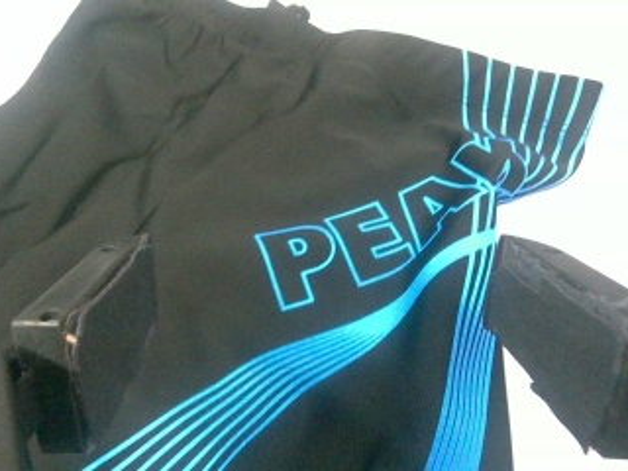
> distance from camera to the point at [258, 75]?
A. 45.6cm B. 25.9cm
B
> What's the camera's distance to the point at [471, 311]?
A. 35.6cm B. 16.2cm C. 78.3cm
B
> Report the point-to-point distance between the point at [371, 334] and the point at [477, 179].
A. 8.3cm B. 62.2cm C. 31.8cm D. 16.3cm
A
